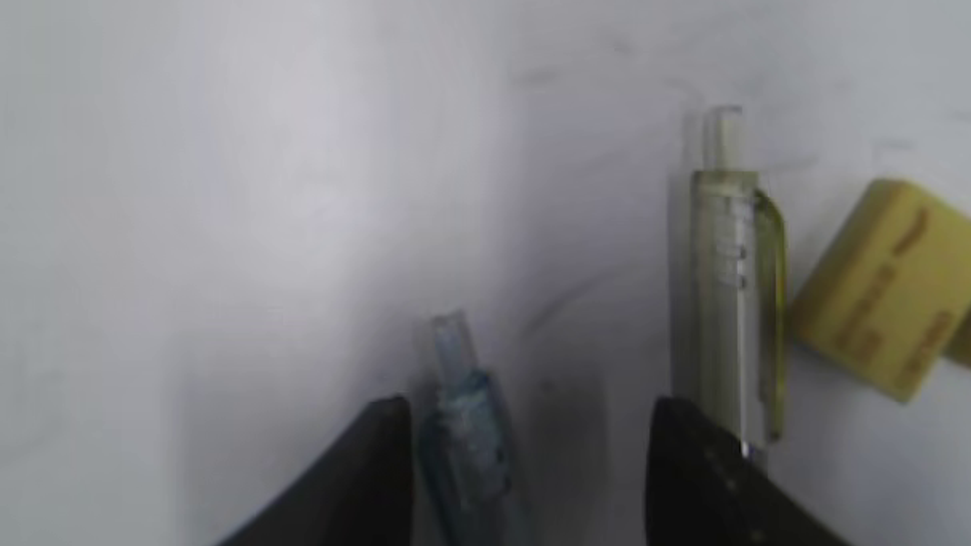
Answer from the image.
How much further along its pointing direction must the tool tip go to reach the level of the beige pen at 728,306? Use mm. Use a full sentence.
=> The beige pen at 728,306 lies ahead of the gripper tips, along the gripper axis, by 21 mm.
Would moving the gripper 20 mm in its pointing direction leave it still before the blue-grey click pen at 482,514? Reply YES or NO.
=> NO.
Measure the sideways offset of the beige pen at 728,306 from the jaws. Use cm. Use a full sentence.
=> The horizontal offset in the image from the tool tip to the beige pen at 728,306 is 3.4 cm right.
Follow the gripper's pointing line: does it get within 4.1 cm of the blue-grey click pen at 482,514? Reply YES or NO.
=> YES.
